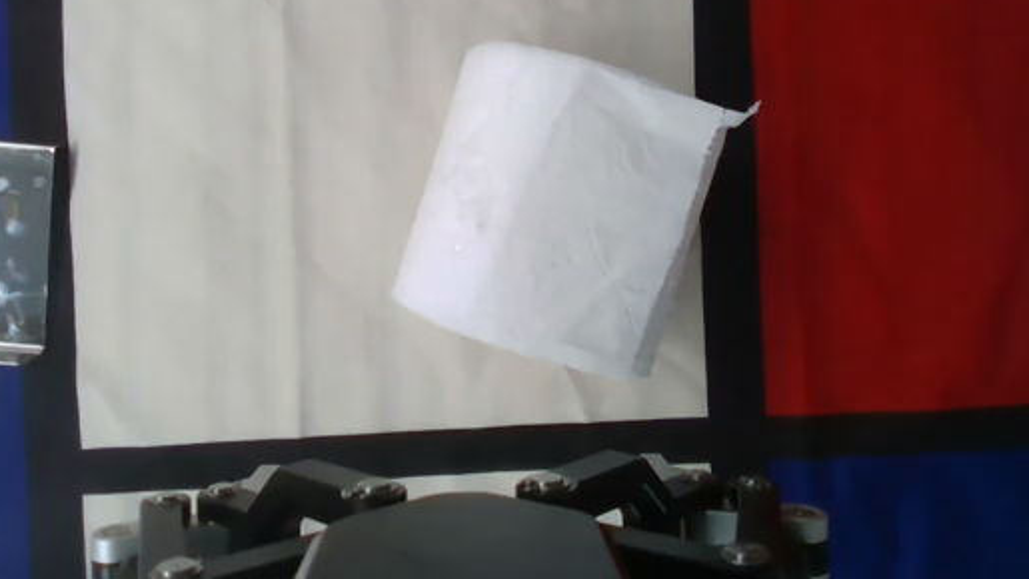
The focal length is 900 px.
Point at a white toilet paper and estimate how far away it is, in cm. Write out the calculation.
Pixel: (580, 148)
Edge pixels: (524, 355), (614, 69)
Size in the image = √((614 - 524)² + (355 - 69)²) = 300 px
Physical size ≈ 10.6 cm
Distance = focal length · physical size / size in the image = 900 · 10.6 / 300 = 31.8 cm
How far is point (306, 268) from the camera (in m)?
0.42
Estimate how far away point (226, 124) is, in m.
0.42
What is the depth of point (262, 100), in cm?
42.3
